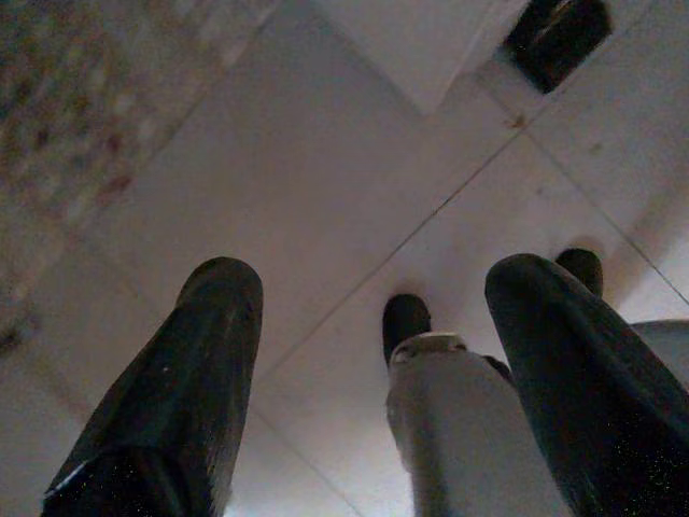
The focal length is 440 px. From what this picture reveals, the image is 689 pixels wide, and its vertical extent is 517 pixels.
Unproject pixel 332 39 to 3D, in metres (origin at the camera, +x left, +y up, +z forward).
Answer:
(0.018, 0.296, 0.597)

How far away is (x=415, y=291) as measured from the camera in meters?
0.627

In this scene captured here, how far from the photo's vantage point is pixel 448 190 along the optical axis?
609 mm

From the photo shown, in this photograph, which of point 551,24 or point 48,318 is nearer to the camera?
point 551,24

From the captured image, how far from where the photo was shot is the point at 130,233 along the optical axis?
0.643 meters

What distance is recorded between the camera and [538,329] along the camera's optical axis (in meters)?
0.081

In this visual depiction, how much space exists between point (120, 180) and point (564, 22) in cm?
63.7

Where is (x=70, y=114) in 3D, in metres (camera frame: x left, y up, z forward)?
(0.396, 0.202, 0.626)

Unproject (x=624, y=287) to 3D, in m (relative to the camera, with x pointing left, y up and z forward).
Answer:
(-0.394, -0.045, 0.609)

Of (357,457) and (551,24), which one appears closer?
(551,24)

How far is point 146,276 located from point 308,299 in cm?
24.4

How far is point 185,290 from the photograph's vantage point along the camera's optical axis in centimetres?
8.5

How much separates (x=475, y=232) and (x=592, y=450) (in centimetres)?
57.0

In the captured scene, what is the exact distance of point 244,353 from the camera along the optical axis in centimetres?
8.5

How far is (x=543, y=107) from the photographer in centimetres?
59.0

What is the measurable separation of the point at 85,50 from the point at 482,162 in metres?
0.580

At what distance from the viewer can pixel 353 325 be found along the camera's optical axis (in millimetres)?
636

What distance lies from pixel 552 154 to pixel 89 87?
2.158 ft

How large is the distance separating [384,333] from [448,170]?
244mm

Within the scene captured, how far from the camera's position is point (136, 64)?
0.615 meters
